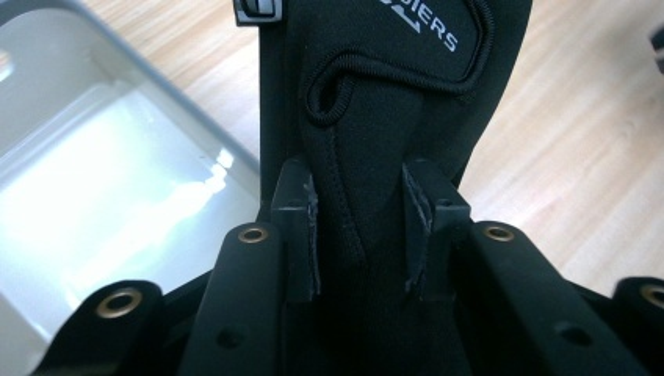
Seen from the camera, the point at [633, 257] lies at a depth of 28.9 centimeters.
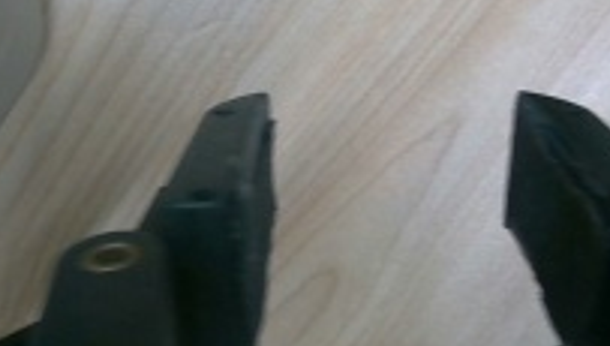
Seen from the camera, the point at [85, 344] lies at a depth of 6.3 centimeters.
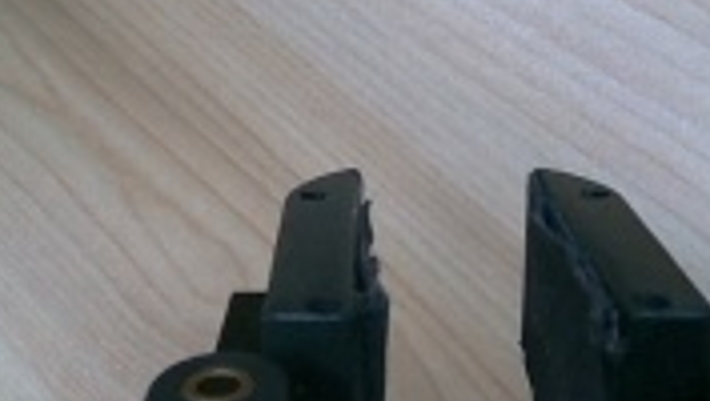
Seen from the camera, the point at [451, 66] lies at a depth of 16.0 centimeters.
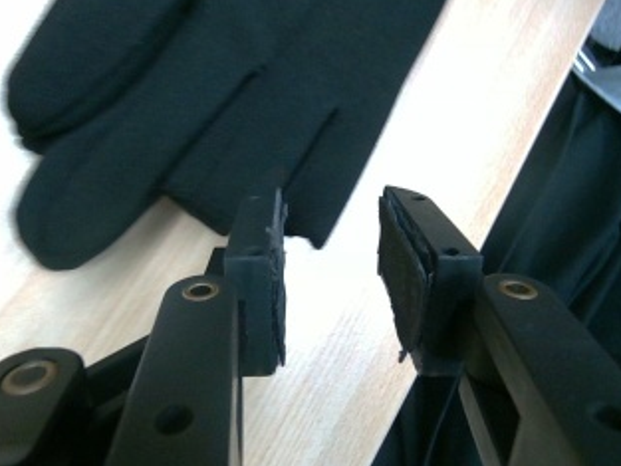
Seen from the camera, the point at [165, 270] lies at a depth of 14.0 centimeters.
